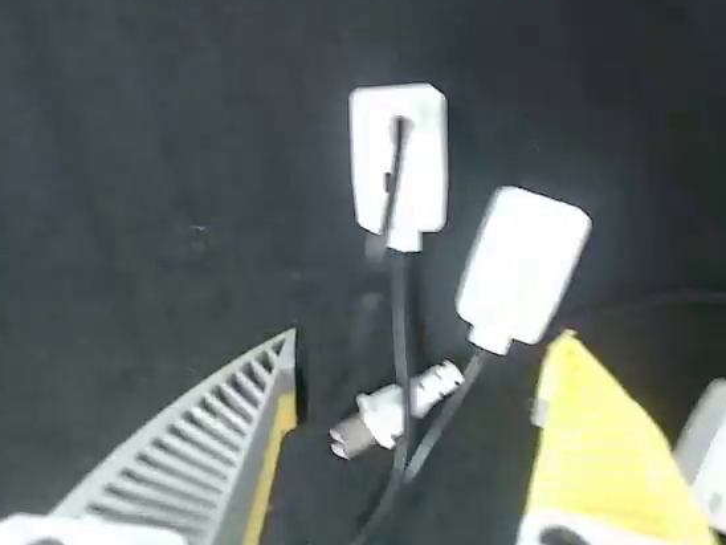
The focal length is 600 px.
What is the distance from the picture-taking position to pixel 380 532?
0.244 meters

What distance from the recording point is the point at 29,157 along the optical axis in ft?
0.735

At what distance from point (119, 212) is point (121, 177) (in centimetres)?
1.4

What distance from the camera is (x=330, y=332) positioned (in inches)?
9.05

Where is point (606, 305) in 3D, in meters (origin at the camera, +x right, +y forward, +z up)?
(0.087, 0.223, -0.012)

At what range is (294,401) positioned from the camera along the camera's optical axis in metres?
0.119

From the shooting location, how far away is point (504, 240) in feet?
0.667

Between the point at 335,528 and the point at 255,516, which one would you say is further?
the point at 335,528

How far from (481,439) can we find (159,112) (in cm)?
17.3

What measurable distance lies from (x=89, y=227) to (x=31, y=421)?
8.5 centimetres

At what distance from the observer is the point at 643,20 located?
20.6 centimetres

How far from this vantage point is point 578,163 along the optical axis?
8.44 inches

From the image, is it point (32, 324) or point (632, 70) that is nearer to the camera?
point (632, 70)

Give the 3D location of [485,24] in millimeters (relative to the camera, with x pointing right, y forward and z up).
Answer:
(42, 208, 86)

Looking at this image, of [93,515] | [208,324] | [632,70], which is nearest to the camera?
[93,515]

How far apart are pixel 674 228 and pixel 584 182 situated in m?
0.035

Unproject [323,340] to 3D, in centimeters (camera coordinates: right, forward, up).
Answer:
(-1.5, 23.1, -2.6)

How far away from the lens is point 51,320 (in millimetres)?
235

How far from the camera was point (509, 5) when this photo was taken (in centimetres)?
20.7

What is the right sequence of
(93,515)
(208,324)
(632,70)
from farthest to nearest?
(208,324) → (632,70) → (93,515)

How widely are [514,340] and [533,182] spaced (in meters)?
0.058

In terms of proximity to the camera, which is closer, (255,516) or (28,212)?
(255,516)

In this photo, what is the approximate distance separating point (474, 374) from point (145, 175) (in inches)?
5.71
